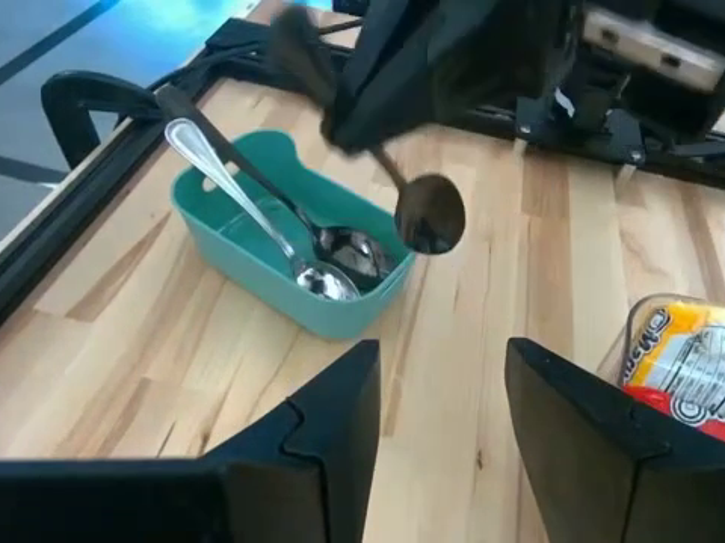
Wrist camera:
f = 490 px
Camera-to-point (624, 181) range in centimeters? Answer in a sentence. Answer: Measured from the camera, point (624, 181) is 44.6 cm away.
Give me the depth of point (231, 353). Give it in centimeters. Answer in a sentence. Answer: The estimated depth of point (231, 353) from the camera is 31.3 cm.
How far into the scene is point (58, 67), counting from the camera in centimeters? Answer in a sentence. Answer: The camera is separated from point (58, 67) by 199.9 cm.
